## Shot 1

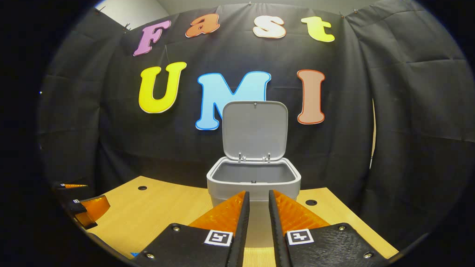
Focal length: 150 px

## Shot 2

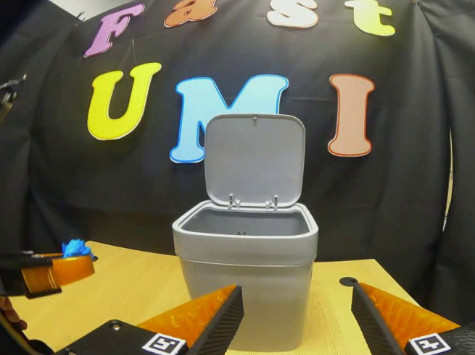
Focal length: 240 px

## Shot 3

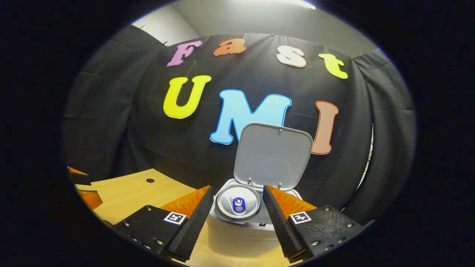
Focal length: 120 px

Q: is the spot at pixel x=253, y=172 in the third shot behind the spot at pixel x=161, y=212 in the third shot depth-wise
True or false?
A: true
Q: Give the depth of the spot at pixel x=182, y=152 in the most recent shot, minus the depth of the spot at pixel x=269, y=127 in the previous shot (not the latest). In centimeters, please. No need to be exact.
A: 19 cm
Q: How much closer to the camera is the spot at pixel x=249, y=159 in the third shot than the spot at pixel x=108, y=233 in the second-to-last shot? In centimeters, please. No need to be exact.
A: 49 cm
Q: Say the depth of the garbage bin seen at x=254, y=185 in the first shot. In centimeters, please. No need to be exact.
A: 26 cm
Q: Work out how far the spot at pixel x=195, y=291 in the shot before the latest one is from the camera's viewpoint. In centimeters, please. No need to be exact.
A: 28 cm
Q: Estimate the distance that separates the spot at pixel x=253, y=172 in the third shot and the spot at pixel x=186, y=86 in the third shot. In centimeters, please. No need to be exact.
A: 62 cm
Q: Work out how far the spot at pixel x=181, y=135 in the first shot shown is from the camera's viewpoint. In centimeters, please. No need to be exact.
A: 70 cm
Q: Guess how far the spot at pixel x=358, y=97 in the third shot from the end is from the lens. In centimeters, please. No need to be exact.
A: 56 cm
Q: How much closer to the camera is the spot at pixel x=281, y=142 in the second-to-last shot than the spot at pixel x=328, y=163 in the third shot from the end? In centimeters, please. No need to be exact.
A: 27 cm
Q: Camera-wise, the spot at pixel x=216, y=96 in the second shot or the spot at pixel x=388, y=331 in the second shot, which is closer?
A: the spot at pixel x=388, y=331 in the second shot
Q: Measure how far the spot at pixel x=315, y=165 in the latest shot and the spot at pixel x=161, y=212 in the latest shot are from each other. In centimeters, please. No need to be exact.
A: 64 cm
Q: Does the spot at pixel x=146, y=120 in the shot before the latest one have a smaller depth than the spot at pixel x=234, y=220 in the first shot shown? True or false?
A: false
